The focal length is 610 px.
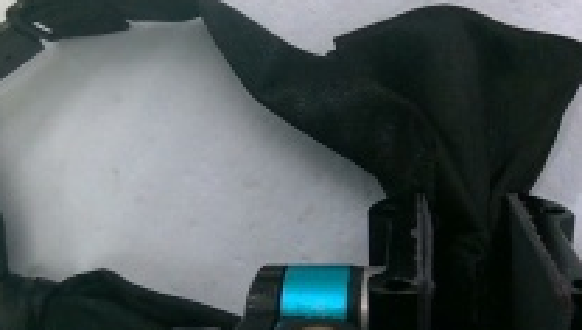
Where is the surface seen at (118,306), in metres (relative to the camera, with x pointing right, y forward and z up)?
(-0.028, 0.105, -0.023)

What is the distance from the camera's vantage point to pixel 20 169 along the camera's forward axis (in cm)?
13.0

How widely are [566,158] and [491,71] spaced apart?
26mm

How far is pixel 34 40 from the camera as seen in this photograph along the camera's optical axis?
134 mm

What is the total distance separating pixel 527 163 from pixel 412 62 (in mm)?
23

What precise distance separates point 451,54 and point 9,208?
3.60 inches

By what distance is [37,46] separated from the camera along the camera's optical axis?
13.4 cm

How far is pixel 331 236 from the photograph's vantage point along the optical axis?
11.0 centimetres

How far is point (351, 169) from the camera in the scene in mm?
107

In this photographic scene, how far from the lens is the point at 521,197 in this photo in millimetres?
86

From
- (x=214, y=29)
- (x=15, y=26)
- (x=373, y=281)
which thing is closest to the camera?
(x=373, y=281)

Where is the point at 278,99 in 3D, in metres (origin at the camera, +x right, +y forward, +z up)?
(-0.002, 0.104, 0.011)

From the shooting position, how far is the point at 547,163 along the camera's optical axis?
0.096 meters

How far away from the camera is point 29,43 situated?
133 mm

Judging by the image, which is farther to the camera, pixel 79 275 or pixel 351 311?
pixel 79 275

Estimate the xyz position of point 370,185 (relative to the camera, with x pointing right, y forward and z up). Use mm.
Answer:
(13, 99, -3)

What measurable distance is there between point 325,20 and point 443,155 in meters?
0.047

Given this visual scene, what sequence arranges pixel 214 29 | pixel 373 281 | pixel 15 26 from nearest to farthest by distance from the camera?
pixel 373 281 < pixel 214 29 < pixel 15 26

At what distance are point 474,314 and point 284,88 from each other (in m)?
0.048

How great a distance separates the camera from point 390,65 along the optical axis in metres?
0.093

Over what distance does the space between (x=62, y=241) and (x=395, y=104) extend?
7.2 centimetres

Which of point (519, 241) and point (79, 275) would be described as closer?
point (519, 241)

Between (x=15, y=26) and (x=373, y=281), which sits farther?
(x=15, y=26)
